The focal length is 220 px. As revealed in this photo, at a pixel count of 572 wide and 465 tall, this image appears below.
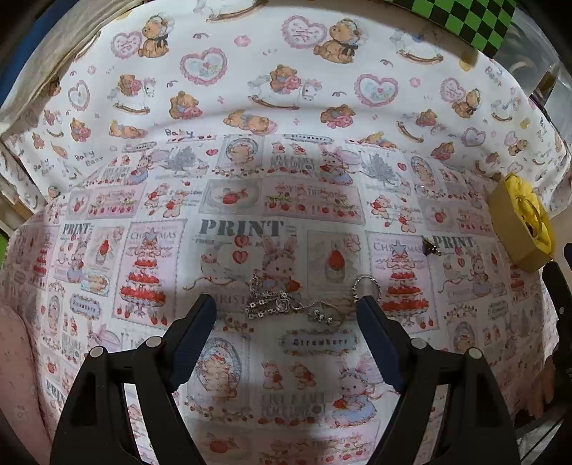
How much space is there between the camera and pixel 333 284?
12.8cm

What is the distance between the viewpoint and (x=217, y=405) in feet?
0.303

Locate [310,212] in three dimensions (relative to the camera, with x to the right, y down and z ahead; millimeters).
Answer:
(17, -18, 147)

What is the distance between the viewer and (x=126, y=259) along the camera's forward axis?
0.127 meters

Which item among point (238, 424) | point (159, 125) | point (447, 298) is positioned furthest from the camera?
point (159, 125)

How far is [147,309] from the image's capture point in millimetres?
113

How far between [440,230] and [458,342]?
94 mm

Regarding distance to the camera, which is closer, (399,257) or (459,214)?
(399,257)

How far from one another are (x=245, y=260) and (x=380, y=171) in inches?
5.37

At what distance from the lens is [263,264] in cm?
12.9

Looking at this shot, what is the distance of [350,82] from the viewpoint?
5.13 inches

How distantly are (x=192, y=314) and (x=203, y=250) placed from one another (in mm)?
52

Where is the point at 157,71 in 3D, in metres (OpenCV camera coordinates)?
(-0.097, -0.129, 0.110)

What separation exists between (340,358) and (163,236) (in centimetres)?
13.5

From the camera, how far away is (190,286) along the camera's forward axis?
0.120 meters

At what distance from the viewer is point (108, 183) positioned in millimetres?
158

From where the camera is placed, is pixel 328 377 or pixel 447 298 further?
pixel 447 298
